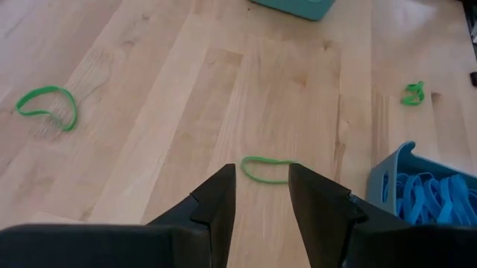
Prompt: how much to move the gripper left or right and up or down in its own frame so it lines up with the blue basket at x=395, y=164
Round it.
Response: In the gripper frame, pointing the fingers straight at the blue basket at x=395, y=164 calls for a shift of 14 cm to the right and 5 cm down.

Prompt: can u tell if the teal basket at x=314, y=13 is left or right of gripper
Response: Easy: right.

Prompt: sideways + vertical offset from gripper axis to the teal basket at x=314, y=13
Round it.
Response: Move 10 cm to the right and 11 cm up.

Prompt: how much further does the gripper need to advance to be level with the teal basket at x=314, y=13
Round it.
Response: Around 31 cm to go.

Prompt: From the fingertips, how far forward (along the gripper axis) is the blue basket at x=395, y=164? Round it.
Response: Around 11 cm forward.

